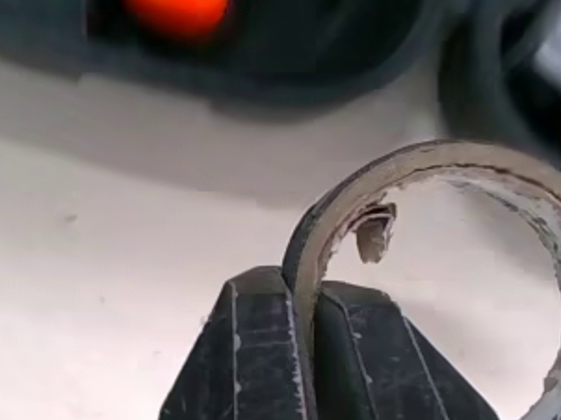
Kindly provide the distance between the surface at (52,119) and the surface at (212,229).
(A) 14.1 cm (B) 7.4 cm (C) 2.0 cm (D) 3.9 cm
(D)
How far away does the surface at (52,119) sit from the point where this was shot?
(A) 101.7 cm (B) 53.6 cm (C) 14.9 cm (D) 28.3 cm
(C)
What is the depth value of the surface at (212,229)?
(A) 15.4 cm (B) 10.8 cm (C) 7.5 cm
(A)
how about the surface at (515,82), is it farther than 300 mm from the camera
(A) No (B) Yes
(A)
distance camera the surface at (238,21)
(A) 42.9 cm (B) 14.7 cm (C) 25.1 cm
(B)
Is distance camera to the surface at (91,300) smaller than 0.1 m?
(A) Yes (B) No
(B)
